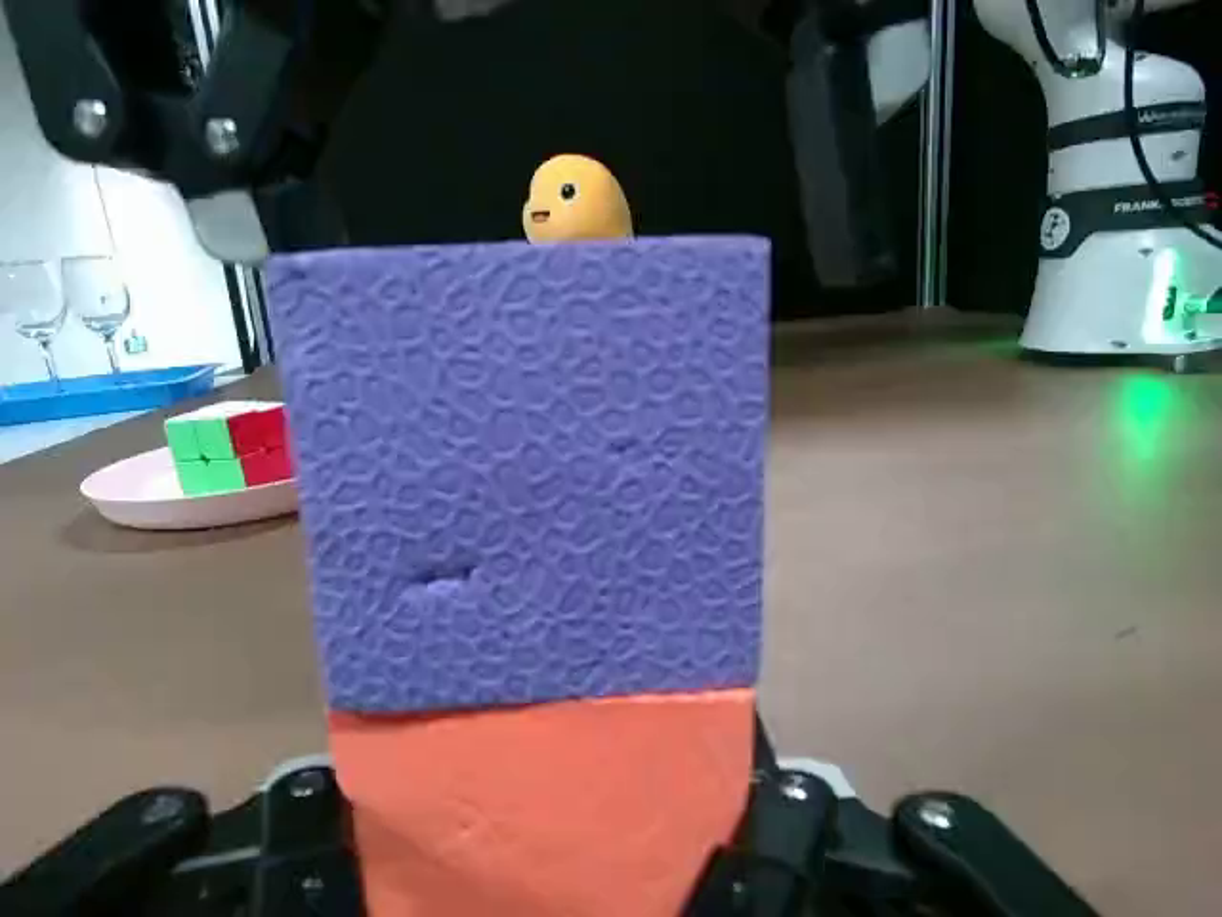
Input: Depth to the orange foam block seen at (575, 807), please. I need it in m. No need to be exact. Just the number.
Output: 0.11
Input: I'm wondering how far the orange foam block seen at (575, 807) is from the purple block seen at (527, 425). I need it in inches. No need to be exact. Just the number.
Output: 2
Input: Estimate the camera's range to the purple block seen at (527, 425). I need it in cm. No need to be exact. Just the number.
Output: 9
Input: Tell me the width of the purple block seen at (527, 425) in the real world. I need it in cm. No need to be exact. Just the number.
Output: 6
